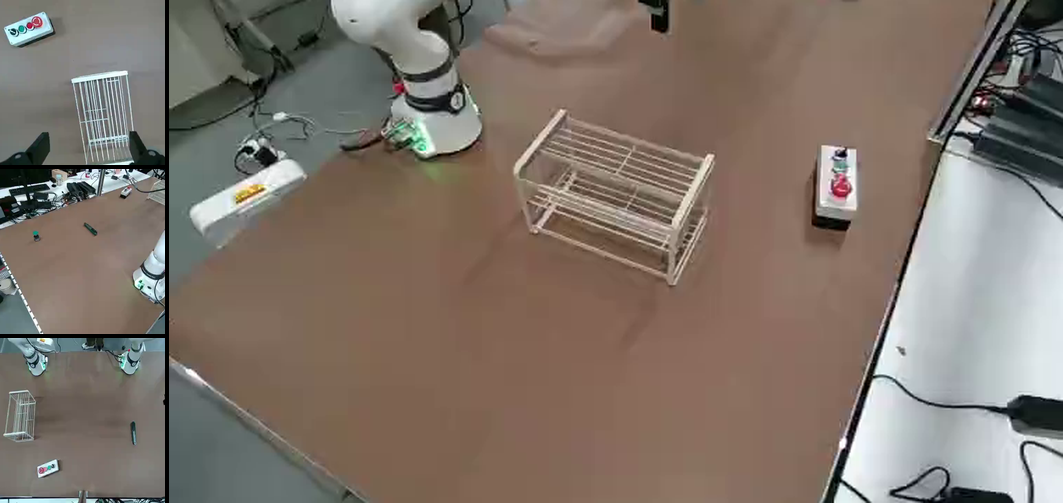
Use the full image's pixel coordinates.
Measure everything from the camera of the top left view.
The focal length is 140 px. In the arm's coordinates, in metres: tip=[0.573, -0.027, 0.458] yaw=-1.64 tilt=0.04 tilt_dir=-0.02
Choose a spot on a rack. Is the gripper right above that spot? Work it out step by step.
Rack: pixel (102, 119)
Going straight down, the gripper lands at: (96, 89)
Offset right in the picture: about 0.024 m
Offset up in the picture: about -0.109 m
Picture right, in the arm's axes = (cos(yaw), sin(yaw)) = (cos(-1.64), sin(-1.64)) = (-0.069, -0.998)
Picture up, in the arm's axes = (-sin(yaw), cos(yaw)) = (0.998, -0.069)
Move = offset right * picture right + offset up * picture up = 0.024 * (-0.069, -0.998) + (-0.109) * (0.998, -0.069) = (-0.110, -0.016) m
Target = tip + move = (0.573, -0.027) + (-0.110, -0.016) = (0.463, -0.043) m
Distance to move = sqrt((-0.110)^2 + (-0.016)^2) = 0.111 m
Lined up (within 0.02 m)? 0.111 >= 0.02, so no
